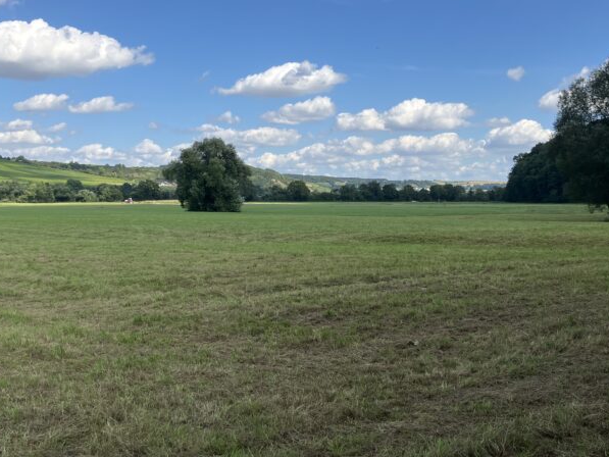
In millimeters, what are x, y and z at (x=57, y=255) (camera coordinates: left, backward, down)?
(10676, -26399, 1152)

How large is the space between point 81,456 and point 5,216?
75.9 m

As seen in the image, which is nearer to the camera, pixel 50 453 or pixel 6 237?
pixel 50 453

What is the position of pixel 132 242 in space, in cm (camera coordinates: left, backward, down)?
(954, -3386, 74)

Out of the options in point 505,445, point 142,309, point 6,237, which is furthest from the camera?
point 6,237

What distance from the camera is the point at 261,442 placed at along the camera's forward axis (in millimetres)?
6370

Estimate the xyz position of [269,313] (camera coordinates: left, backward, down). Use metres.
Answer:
(0.77, -13.54, 1.83)

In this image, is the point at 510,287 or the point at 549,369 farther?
the point at 510,287

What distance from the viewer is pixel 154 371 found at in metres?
9.24

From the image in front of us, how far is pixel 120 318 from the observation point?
1337cm

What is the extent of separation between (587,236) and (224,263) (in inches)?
731

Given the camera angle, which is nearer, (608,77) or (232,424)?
(232,424)

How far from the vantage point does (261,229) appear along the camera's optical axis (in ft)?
152

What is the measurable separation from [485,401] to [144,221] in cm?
5407

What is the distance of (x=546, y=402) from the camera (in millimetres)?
7364

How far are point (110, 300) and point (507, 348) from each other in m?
9.75

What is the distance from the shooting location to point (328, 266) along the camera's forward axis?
69.3 feet

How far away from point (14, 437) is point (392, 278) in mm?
12783

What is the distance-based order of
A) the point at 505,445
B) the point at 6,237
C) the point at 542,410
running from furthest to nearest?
1. the point at 6,237
2. the point at 542,410
3. the point at 505,445

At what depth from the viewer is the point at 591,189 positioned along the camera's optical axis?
56.1m

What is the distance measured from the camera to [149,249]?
28752 mm

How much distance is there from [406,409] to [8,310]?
10614mm

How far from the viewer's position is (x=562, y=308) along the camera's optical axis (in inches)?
520
